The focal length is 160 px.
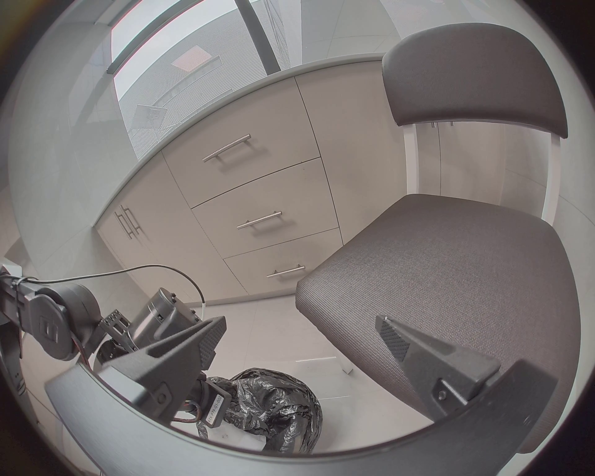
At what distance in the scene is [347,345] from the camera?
126 mm

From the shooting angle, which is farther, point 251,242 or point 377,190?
point 251,242

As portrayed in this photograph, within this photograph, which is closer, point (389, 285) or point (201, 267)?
point (389, 285)

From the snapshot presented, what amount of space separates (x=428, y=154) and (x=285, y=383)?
2.300 ft

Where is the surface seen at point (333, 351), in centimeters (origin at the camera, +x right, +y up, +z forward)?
(12.7, -39.7, 48.6)

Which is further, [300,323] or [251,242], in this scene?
[300,323]

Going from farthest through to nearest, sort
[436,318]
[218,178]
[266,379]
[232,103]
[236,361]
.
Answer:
[236,361] → [218,178] → [232,103] → [266,379] → [436,318]

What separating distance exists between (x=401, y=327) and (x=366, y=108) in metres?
0.467

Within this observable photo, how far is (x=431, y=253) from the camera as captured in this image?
0.526ft

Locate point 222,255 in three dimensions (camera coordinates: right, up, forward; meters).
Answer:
(-0.285, -0.065, 0.581)

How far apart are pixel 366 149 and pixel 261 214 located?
13.94 inches

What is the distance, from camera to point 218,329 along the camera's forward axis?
0.077 meters

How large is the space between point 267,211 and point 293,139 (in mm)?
219

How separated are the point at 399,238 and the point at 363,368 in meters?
0.173

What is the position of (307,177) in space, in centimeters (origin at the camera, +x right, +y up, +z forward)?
(2.8, 16.7, 42.4)

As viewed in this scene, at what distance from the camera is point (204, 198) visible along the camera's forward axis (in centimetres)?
45.7

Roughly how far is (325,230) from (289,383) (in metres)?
0.428

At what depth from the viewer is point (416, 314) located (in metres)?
0.113

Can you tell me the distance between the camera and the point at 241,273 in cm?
62.9

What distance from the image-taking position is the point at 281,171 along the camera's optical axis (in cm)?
41.5

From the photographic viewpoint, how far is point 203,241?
1.796 ft

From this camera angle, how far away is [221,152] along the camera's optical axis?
1.257ft

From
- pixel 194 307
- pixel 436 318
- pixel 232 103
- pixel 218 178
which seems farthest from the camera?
pixel 194 307
